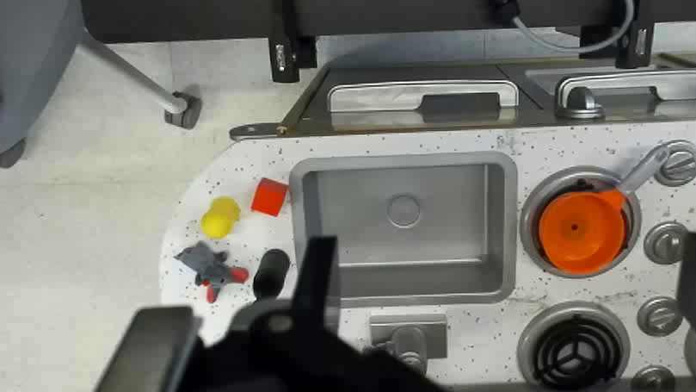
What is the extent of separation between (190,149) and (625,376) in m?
0.928

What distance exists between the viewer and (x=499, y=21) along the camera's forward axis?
482mm

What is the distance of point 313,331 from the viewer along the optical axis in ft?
0.371

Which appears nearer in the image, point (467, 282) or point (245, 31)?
point (245, 31)

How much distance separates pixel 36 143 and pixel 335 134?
91.6 cm

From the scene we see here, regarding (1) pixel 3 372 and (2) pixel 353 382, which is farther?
(1) pixel 3 372

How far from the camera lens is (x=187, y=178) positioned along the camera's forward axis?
1.344 meters

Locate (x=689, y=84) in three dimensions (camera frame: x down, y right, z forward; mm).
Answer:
(-141, 432, 761)

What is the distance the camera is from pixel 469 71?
93.8cm

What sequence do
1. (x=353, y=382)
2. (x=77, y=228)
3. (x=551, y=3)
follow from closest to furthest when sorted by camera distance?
(x=353, y=382), (x=551, y=3), (x=77, y=228)

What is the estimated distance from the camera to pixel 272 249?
0.746 meters

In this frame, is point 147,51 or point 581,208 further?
point 147,51

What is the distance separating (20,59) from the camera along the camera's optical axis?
2.647 ft

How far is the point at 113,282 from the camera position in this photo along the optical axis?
4.745 ft

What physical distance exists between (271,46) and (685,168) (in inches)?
18.31

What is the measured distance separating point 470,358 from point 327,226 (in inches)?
9.43

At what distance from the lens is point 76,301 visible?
1.474m

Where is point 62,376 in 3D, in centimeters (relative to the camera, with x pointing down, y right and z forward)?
(41.8, -65.9, 154.3)

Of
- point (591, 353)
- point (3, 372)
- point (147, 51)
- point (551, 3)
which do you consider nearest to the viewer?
point (551, 3)

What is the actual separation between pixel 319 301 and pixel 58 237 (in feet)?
4.739

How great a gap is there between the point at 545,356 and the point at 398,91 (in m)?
0.370

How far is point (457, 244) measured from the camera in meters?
0.792

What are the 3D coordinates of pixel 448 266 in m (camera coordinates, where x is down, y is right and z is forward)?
(0.089, 0.128, 0.793)
